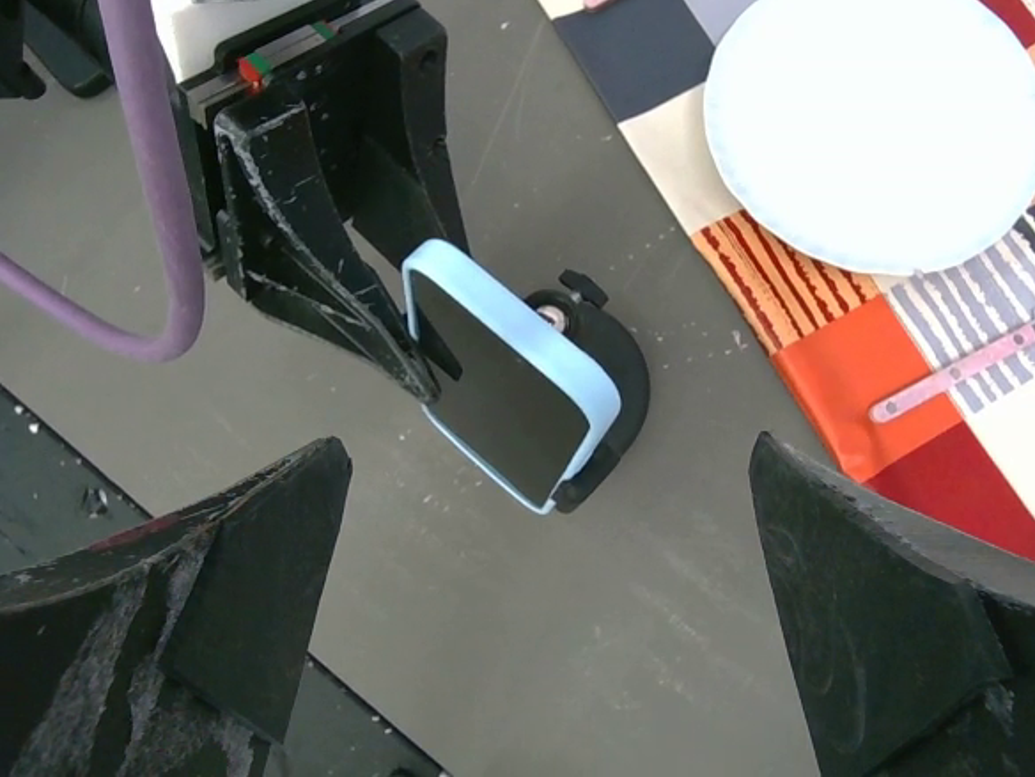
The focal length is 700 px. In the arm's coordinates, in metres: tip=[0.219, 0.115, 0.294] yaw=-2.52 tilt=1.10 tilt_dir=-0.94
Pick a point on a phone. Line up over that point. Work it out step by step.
Phone: pixel (529, 405)
Spot straight below the gripper: (558, 475)
Error right in the picture ≈ -0.008 m
Error up in the picture ≈ 0.019 m
Picture right, in the arm's axes = (cos(yaw), sin(yaw)) = (cos(-2.52), sin(-2.52)) = (-0.813, -0.582)
Picture up, in the arm's axes = (-sin(yaw), cos(yaw)) = (0.582, -0.813)
Move = error right × picture right + error up × picture up = -0.008 × (-0.813, -0.582) + 0.019 × (0.582, -0.813) = (0.018, -0.011) m
Target = tip + move = (0.219, 0.115) + (0.018, -0.011) = (0.237, 0.104) m
Length of the move = √(0.018² + (-0.011)²) = 0.021 m
Lined up before the move (within 0.02 m)? 0.021 ≥ 0.02, so no
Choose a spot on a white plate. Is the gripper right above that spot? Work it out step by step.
White plate: pixel (876, 103)
Spot straight below the gripper: (558, 475)
Error right in the picture ≈ 0.201 m
Error up in the picture ≈ 0.246 m
Picture right, in the arm's axes = (cos(yaw), sin(yaw)) = (cos(-2.52), sin(-2.52)) = (-0.813, -0.582)
Picture up, in the arm's axes = (-sin(yaw), cos(yaw)) = (0.582, -0.813)
Move = error right × picture right + error up × picture up = 0.201 × (-0.813, -0.582) + 0.246 × (0.582, -0.813) = (-0.020, -0.317) m
Target = tip + move = (0.219, 0.115) + (-0.020, -0.317) = (0.199, -0.202) m
Length of the move = √((-0.020)² + (-0.317)²) = 0.318 m
Lined up (within 0.02 m)? 0.318 ≥ 0.02, so no
